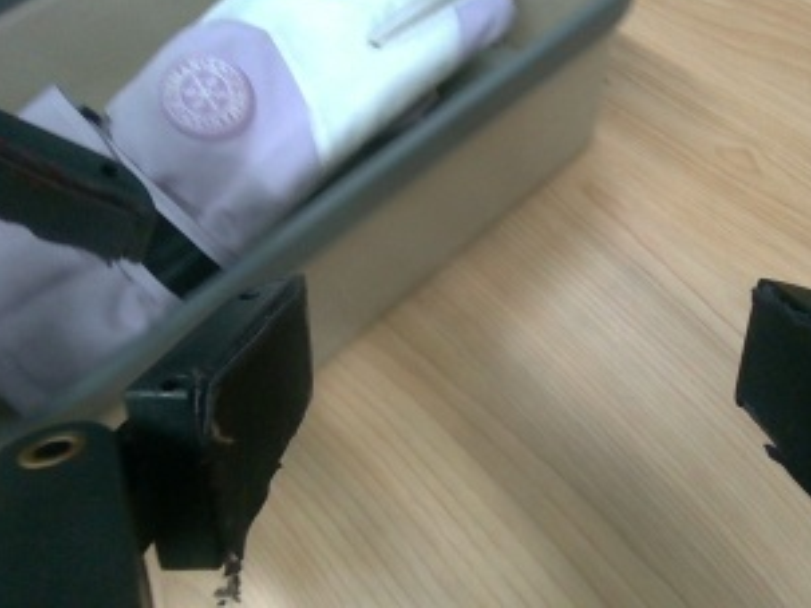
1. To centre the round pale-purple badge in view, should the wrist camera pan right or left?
left
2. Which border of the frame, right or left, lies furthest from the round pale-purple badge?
right
